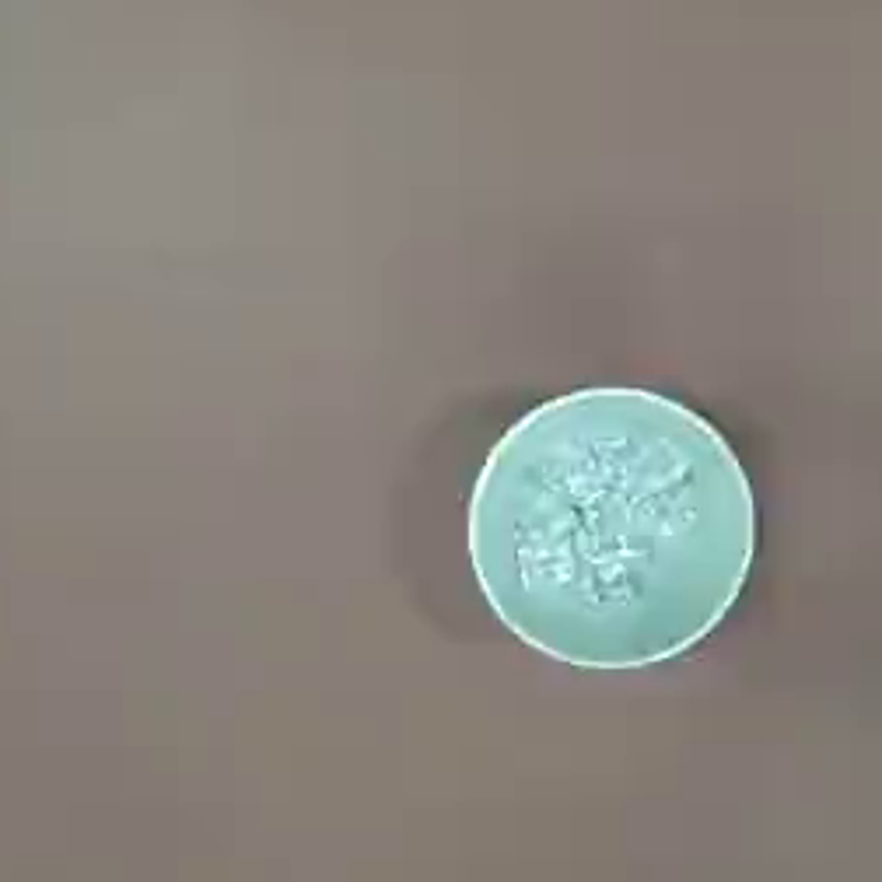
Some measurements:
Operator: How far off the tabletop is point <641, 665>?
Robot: around 2.2 cm
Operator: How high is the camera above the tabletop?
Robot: around 61.8 cm
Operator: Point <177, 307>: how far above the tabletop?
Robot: around 0.0 cm
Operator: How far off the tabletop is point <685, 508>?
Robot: around 2.5 cm
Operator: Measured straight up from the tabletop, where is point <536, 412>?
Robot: around 2.5 cm
